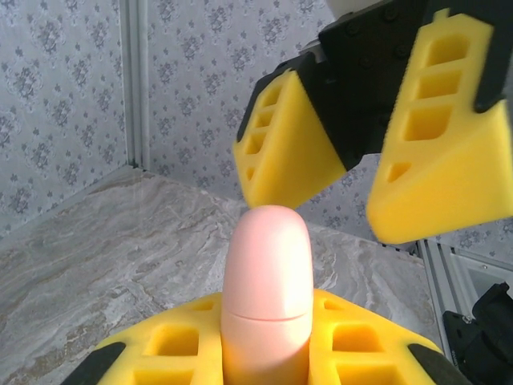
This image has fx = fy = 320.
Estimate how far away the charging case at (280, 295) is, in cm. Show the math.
Actual size ≈ 1.8 cm
Edge pixels: (222, 295), (313, 295)
Size in the image = 313 - 222 = 91 px
Distance = focal length * actual size / size in the image = 320 * 1.8 / 91 = 6.3 cm
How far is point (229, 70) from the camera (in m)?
0.661
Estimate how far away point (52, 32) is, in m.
0.513
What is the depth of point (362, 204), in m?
0.716
